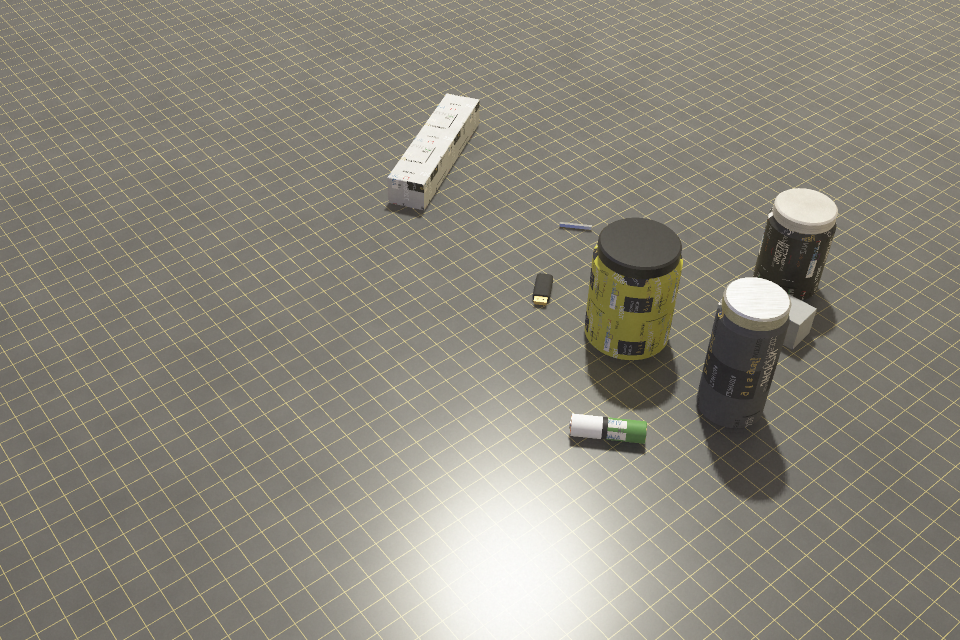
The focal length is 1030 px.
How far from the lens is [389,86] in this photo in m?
1.44

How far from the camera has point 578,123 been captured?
1379 millimetres

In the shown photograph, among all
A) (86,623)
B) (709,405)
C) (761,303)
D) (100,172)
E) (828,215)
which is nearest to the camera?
(86,623)

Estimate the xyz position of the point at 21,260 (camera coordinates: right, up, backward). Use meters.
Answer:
(-0.511, 0.066, -1.150)

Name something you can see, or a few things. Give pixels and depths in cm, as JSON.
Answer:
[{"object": "battery", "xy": [608, 428], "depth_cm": 95.7}, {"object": "jar", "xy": [797, 241], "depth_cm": 105.8}]

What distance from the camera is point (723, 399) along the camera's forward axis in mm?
956

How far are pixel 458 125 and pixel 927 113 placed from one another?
2.134 ft

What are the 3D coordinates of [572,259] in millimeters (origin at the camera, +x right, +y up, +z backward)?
(105, 68, -1167)

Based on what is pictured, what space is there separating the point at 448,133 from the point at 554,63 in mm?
293

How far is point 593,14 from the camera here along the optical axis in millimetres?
1614

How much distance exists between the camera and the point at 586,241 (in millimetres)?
1192

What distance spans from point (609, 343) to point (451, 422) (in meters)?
0.18

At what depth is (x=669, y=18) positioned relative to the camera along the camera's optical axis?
1608 mm

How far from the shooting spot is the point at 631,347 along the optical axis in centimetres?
102.9

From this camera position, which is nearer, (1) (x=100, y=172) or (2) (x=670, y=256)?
(2) (x=670, y=256)

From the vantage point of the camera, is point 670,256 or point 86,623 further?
point 670,256

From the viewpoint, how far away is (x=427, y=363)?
41.00 inches
